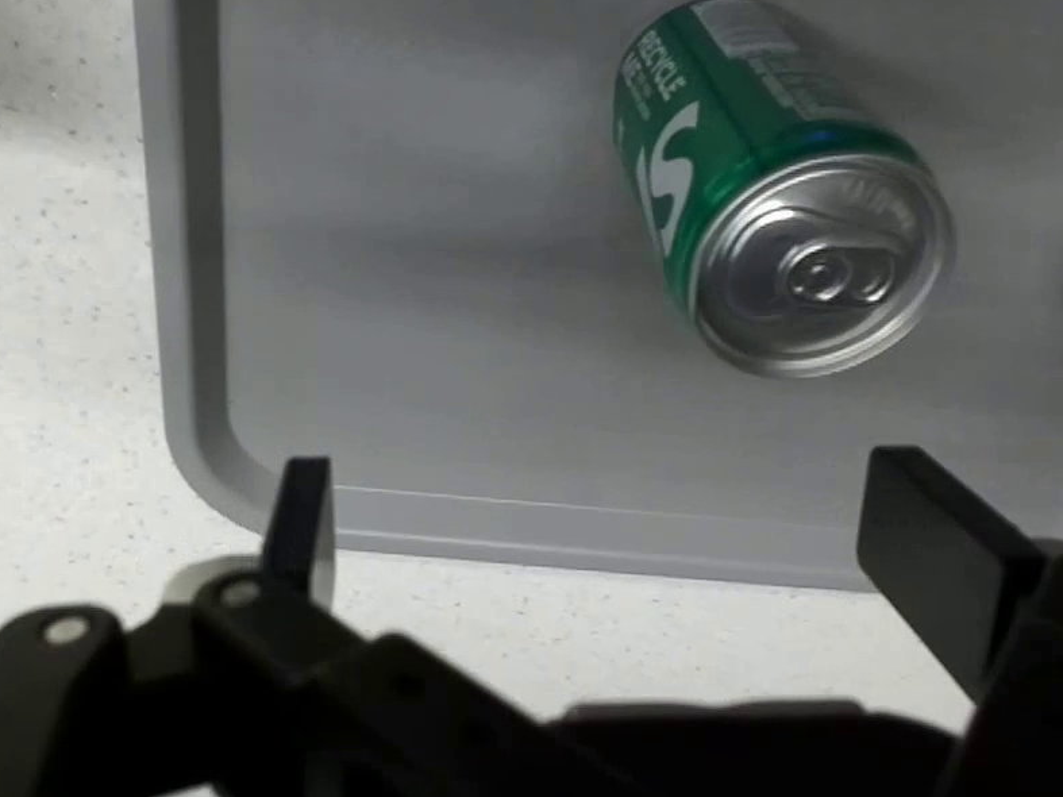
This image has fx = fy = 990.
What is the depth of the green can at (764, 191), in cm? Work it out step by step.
Actual size ≈ 5.3 cm
Endpoints: (667, 286), (858, 102)
Apparent size = √((858 - 667)² + (286 - 102)²) = 265 px
Depth = focal length × actual size / apparent size = 990 × 5.3 / 265 = 19.8 cm
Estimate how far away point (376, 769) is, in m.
0.086
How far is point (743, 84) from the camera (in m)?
0.221
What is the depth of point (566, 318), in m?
0.339
